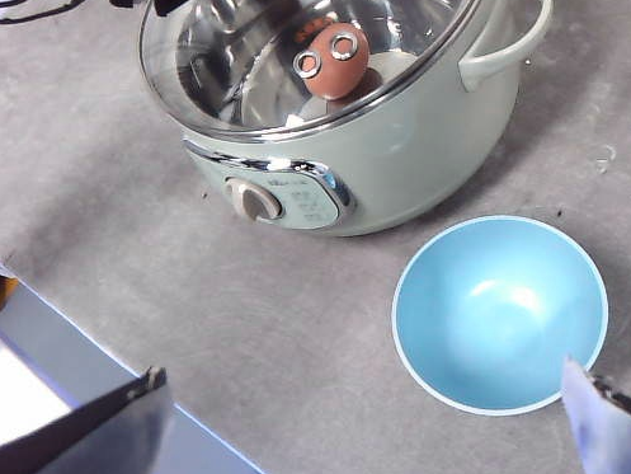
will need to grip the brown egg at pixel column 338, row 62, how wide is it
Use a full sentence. The breadth of the brown egg at pixel column 338, row 62 is about 55 mm.
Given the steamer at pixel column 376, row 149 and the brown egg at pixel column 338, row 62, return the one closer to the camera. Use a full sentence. Out of the steamer at pixel column 376, row 149 and the brown egg at pixel column 338, row 62, closest to the camera is the steamer.
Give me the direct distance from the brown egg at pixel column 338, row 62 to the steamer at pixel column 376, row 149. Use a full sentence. The straight-line distance between the brown egg at pixel column 338, row 62 and the steamer at pixel column 376, row 149 is 105 mm.
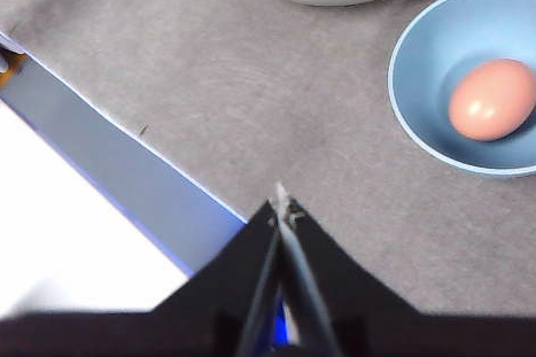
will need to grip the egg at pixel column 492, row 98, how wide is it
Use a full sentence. The breadth of the egg at pixel column 492, row 98 is about 57 mm.
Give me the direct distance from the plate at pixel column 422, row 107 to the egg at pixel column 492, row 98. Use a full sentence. The straight-line distance between the plate at pixel column 422, row 107 and the egg at pixel column 492, row 98 is 44 mm.
